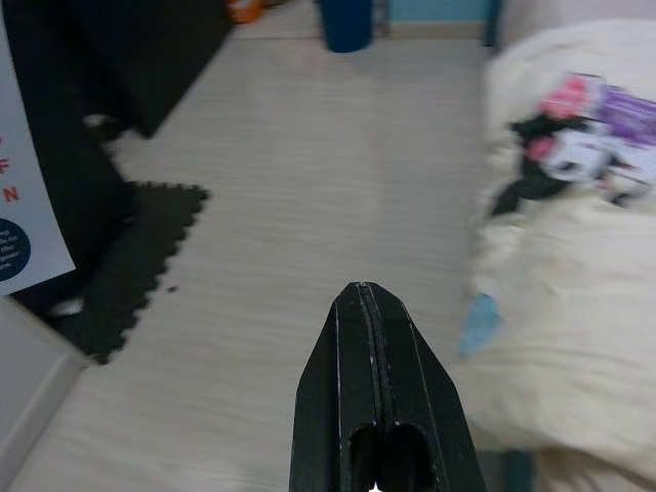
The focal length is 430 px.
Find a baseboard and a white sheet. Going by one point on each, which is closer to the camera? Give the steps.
Baseboard: pixel (51, 394), depth ~ 88.2 cm
White sheet: pixel (566, 378), depth ~ 35.6 cm
Depths: 35.6 < 88.2
Closer: white sheet
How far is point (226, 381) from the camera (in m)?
0.856
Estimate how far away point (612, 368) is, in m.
0.344
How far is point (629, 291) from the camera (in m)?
0.377
